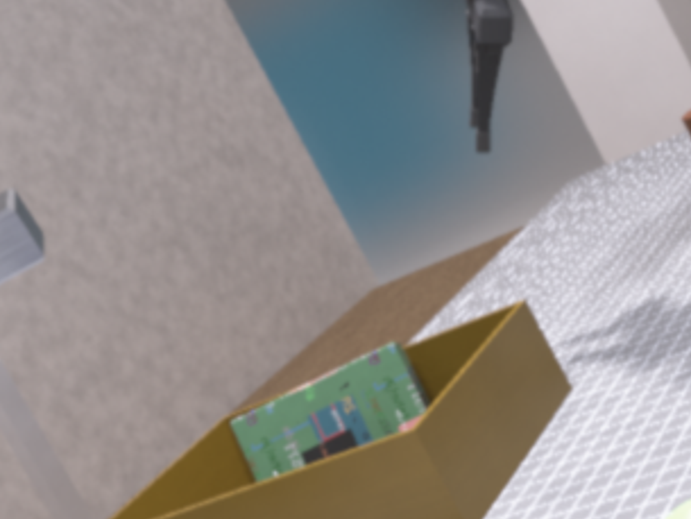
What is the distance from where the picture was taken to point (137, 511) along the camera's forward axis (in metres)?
1.063

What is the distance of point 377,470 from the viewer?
0.869 metres

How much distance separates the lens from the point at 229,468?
115.5 cm

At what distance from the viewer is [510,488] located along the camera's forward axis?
2.943 ft

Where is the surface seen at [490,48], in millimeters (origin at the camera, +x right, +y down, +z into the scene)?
(104, -151, 1004)

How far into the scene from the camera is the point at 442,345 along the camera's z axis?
1.051 m

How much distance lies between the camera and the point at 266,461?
0.998 metres

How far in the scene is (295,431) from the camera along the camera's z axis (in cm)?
99.7

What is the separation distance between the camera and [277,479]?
907 millimetres

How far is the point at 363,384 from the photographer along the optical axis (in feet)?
3.259
